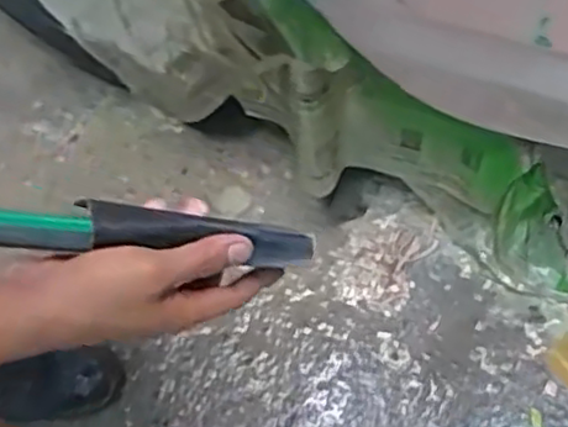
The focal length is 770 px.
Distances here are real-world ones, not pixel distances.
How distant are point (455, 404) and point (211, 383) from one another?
1.041 feet

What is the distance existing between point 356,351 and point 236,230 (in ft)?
1.77

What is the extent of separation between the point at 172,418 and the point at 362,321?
0.27 m

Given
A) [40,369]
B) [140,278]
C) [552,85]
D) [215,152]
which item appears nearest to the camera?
[140,278]

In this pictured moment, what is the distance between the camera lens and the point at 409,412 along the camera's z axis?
953 mm

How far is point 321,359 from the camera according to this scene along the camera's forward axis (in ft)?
3.32

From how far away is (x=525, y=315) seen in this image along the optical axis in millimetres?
989

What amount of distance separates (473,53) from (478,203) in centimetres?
34.6

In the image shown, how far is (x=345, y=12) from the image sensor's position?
27.50 inches

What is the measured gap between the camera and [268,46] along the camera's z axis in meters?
0.89

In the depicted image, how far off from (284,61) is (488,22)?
31.6 centimetres

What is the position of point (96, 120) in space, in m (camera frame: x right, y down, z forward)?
(-0.286, -0.145, 1.252)

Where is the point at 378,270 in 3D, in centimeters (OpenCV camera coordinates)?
(13.2, 8.0, 105.3)

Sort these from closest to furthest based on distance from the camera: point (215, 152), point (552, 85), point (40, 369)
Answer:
point (552, 85)
point (40, 369)
point (215, 152)

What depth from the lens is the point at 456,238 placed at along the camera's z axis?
1048mm

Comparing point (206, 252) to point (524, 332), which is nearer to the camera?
point (206, 252)

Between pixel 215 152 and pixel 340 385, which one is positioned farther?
pixel 215 152

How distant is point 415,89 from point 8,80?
791 mm

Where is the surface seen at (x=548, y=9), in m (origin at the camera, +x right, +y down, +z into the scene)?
(0.209, -0.162, 0.587)

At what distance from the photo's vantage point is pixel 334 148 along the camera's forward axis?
38.44 inches

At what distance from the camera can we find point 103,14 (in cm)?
106.0

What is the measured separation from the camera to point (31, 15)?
46.95 inches
